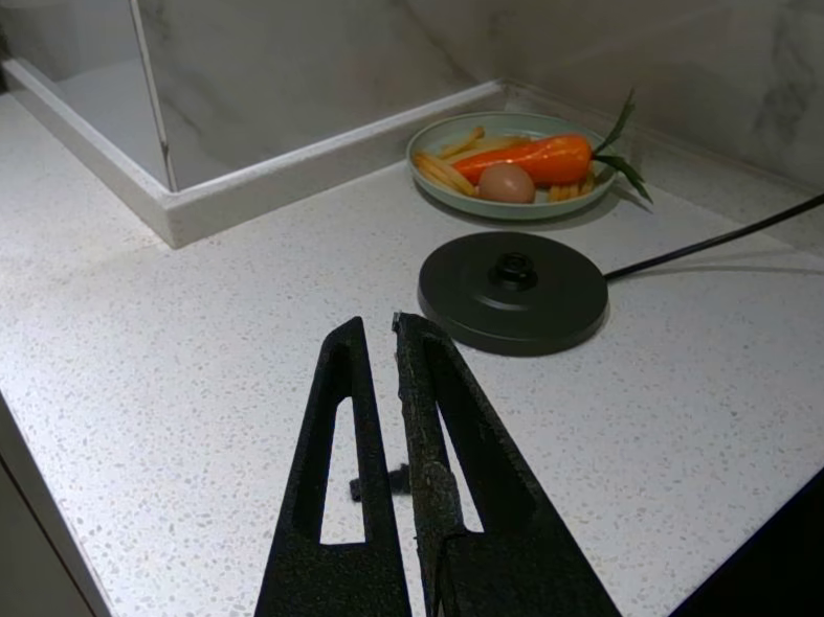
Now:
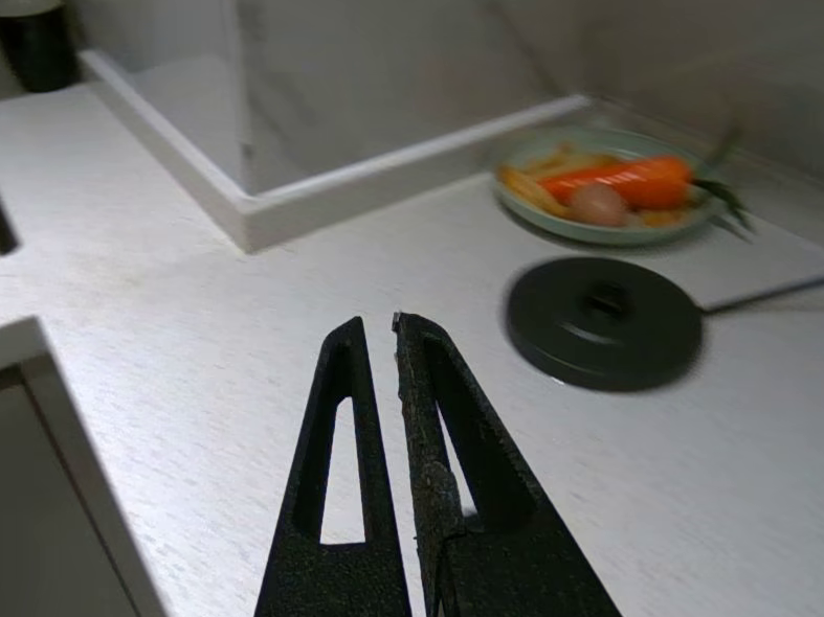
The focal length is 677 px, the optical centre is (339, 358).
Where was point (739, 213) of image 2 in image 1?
[638, 184]
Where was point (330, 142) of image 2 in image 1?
[248, 136]
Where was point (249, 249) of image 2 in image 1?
[175, 244]
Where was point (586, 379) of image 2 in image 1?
[497, 345]
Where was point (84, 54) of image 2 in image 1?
[6, 64]
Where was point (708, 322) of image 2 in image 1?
[610, 286]
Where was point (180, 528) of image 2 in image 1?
[110, 509]
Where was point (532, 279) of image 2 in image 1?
[443, 256]
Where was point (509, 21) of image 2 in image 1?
[415, 13]
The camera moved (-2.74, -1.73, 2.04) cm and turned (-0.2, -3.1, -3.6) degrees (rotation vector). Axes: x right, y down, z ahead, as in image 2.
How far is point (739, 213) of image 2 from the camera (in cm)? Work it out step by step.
In image 1: (638, 184)
Lens distortion: small
With the camera's turn undone = (638, 184) rotated by (0.2, 3.1, 3.6) degrees = (694, 198)
Parallax in x = 694 - 739 = -45 px
Pixels from centre = 694 - 339 = 355 px
Depth = (focal length * move right - pixels from centre * move ahead) / parallax = (677 * (-2.74) - 355 * 2.04) / (-45) = (-1854.98 - 724.2) / (-45) = -2579.18 / (-45) = 57.3 cm
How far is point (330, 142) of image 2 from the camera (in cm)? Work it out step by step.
In image 1: (248, 136)
Lens distortion: small
With the camera's turn undone = (248, 136) rotated by (0.2, 3.1, 3.6) degrees = (299, 130)
Parallax in x = 299 - 330 = -31 px
Pixels from centre = 299 - 339 = -40 px
Depth = (focal length * move right - pixels from centre * move ahead) / parallax = (677 * (-2.74) - (-40) * 2.04) / (-31) = (-1854.98 - (-81.6)) / (-31) = -1773.38 / (-31) = 57.2 cm
